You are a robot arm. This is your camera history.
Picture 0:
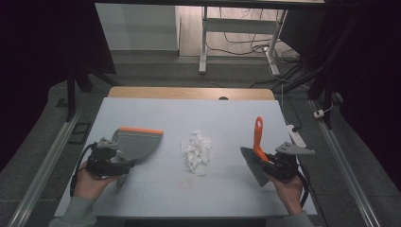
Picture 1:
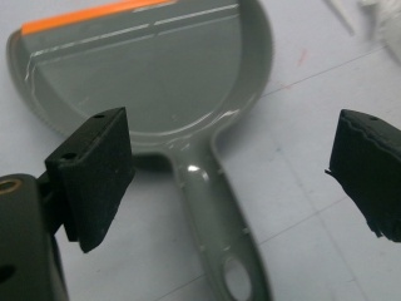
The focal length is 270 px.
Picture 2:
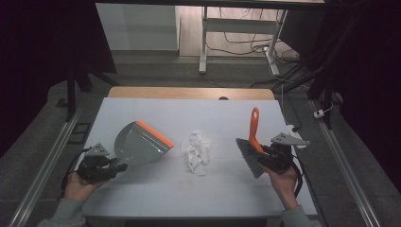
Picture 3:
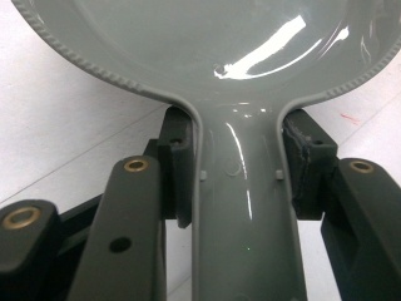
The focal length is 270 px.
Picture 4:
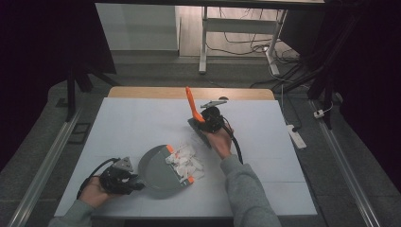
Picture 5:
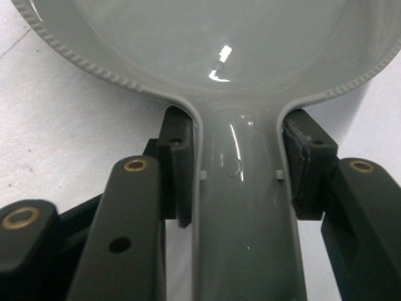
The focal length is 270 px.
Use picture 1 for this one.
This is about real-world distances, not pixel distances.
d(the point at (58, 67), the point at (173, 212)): 13.6 cm
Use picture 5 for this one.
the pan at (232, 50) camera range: 12.4 cm
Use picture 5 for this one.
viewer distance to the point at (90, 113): 12.0 cm
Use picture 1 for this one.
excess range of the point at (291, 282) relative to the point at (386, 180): 8.2 cm
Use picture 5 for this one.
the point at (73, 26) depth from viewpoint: 11.4 cm
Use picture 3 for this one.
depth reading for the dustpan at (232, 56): 12.8 cm
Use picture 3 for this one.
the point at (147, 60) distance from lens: 12.5 cm
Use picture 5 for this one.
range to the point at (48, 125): 11.8 cm
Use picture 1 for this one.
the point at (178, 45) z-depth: 21.3 cm
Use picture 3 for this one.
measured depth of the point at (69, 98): 17.5 cm
